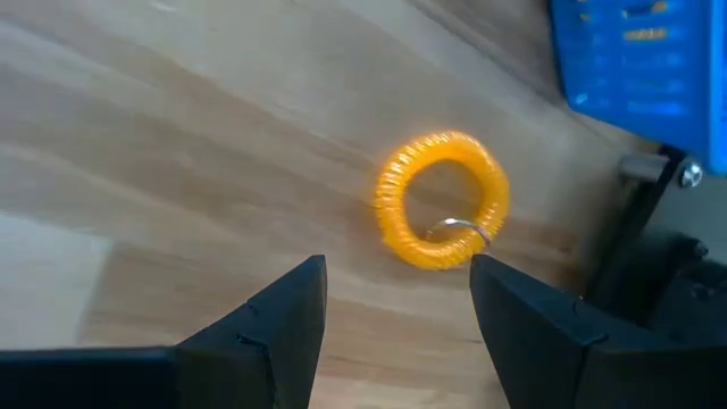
Depth to the spot at [144, 252], please. I need it in millimetres. -> approx. 107mm
How far into the scene is the spot at [582, 166], counting from the camera (millimetres)? -> approx. 163mm
Depth-wise, the spot at [510, 170] or the spot at [674, 91]: which comes first? -> the spot at [674, 91]
whats closer to the camera the spot at [165, 81] or the spot at [425, 24] -> the spot at [165, 81]
How far does the camera sit from the spot at [401, 47] (millimetres)? -> approx. 119mm
